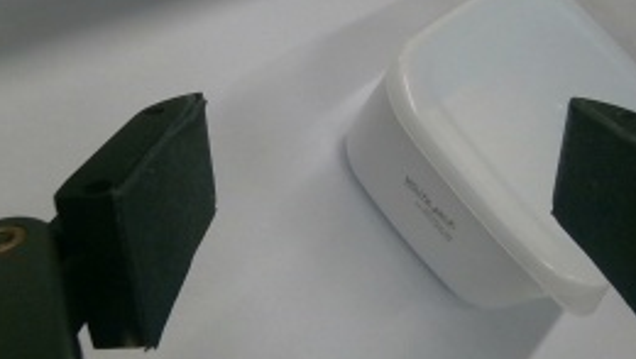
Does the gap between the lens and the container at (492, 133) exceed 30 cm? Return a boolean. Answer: False
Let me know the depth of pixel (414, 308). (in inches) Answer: About 8.6 in.
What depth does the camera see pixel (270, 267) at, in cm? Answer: About 20.6 cm.
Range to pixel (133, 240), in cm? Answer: About 7.8 cm.
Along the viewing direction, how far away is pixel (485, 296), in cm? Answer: About 21.4 cm.
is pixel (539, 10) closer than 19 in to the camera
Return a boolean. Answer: True
